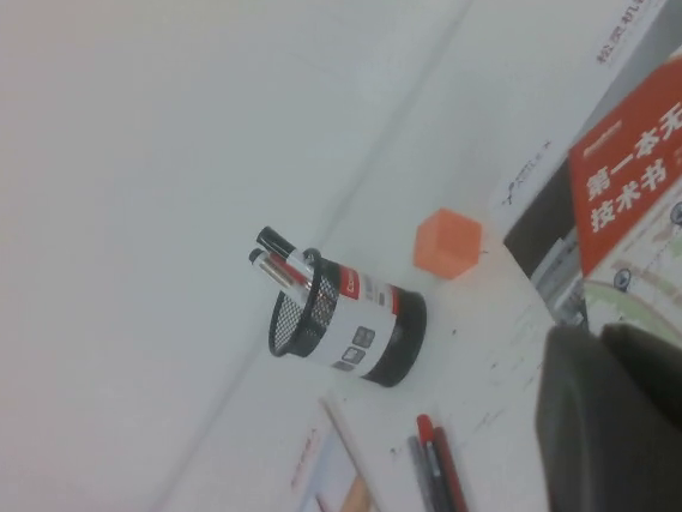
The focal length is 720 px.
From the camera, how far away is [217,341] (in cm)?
97.0

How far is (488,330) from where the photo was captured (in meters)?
0.481

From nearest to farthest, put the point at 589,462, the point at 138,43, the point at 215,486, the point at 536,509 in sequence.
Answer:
1. the point at 589,462
2. the point at 536,509
3. the point at 138,43
4. the point at 215,486

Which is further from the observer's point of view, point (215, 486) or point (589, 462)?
point (215, 486)

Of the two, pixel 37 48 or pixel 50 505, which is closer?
pixel 37 48

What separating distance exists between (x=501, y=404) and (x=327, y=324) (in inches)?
5.94

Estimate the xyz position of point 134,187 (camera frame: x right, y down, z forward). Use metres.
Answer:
(-0.236, -0.078, 0.823)

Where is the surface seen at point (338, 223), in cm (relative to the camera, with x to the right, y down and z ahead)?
(-0.3, -4.0, 88.3)

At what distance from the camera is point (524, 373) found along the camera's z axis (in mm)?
429

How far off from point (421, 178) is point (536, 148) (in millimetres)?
190

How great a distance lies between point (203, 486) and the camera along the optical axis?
3.293 ft

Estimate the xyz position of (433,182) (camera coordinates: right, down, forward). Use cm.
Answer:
(8.4, -6.6, 65.9)

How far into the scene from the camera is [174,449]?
1.064 meters

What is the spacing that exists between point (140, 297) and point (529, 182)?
56.9 cm

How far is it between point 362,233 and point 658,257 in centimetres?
47.4

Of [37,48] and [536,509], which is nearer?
[536,509]

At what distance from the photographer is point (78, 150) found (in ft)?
2.586

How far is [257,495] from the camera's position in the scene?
0.783 meters

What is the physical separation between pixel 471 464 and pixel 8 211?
24.18 inches

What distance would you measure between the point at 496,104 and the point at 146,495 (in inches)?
32.58

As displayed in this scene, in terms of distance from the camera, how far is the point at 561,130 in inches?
19.16

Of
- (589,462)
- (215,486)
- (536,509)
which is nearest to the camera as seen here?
(589,462)

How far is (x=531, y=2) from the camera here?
601mm
